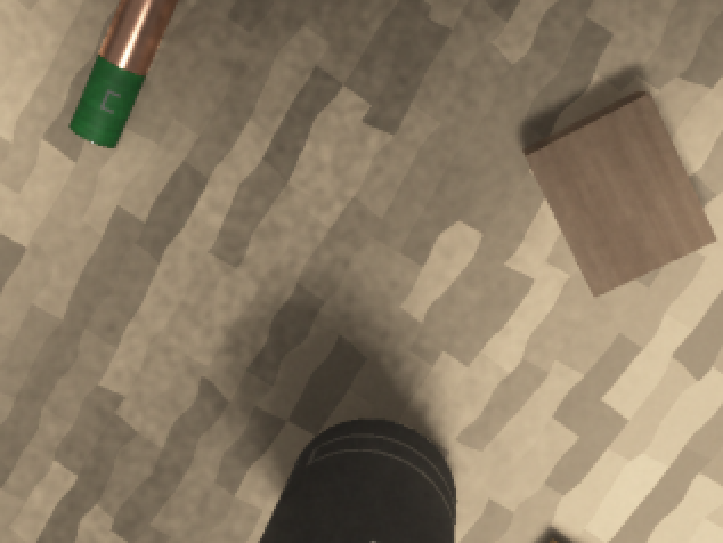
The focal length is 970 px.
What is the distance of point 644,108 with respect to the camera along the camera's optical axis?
25.3 centimetres

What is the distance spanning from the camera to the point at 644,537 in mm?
298

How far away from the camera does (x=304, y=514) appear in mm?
235

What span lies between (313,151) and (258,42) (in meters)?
0.034

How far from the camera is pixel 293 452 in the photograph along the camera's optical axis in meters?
0.306

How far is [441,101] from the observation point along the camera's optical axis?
0.279 m

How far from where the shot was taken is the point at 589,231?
0.855ft

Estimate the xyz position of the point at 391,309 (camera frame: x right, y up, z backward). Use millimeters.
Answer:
(9, -11, -293)

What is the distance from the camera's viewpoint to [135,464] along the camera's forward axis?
1.029 feet

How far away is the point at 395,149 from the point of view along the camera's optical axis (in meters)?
0.283

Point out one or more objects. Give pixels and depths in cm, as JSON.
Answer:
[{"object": "block", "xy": [619, 192], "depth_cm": 25.8}, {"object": "battery", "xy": [126, 55], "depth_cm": 27.2}]

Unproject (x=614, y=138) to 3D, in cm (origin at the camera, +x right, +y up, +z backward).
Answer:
(6.6, 3.5, -25.5)
